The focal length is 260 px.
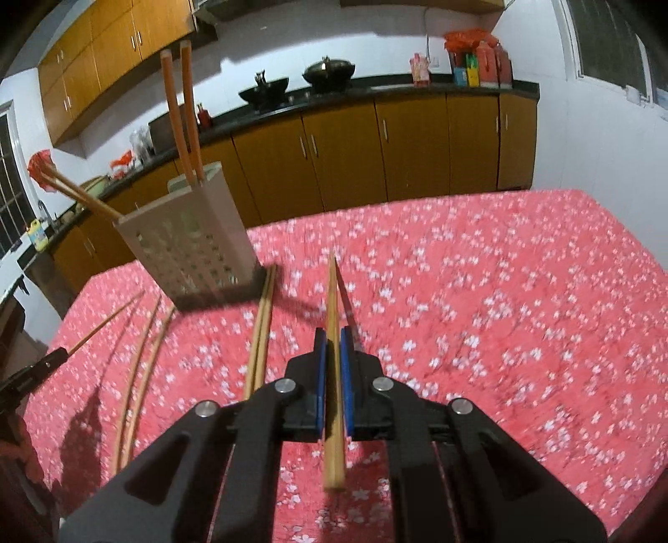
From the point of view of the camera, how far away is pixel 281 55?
1.240 meters

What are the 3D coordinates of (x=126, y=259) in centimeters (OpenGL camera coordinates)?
(-151.7, 9.9, -143.7)

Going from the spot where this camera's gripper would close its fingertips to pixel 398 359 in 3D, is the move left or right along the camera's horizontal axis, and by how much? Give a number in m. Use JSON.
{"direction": "right", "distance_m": 0.051}

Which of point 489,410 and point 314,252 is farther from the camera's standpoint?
point 314,252

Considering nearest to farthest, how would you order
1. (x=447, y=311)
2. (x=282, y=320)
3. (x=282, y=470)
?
(x=282, y=470) → (x=447, y=311) → (x=282, y=320)

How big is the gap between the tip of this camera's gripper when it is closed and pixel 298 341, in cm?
10.3

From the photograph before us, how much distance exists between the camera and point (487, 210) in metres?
0.327

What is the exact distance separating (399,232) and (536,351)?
21.8 cm

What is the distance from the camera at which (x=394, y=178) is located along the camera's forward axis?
135.8 cm

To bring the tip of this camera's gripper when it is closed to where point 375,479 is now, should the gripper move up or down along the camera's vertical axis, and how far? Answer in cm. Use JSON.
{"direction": "down", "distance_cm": 9.7}

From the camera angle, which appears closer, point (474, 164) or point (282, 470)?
point (282, 470)

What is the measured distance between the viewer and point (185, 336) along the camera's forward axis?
251 mm

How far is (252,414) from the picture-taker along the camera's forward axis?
0.200 feet

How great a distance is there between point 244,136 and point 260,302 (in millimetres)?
1183

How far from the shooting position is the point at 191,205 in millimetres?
195

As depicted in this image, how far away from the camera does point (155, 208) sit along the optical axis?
0.190 m

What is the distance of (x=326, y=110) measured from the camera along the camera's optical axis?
1087 millimetres

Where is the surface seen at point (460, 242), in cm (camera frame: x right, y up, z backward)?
(15.6, 3.7, -28.5)

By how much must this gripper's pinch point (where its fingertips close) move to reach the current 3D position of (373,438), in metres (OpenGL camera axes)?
(0.011, -0.012, 0.066)

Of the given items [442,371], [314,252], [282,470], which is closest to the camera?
[282,470]

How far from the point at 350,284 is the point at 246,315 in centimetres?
11.6

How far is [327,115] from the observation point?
43.47 inches

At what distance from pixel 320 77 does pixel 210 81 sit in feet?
2.777

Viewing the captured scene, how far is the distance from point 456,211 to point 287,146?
1.097 metres

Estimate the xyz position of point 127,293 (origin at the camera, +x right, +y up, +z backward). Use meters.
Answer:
(-0.365, -0.037, -0.348)

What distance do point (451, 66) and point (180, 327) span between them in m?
2.161

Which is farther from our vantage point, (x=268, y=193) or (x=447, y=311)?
(x=268, y=193)
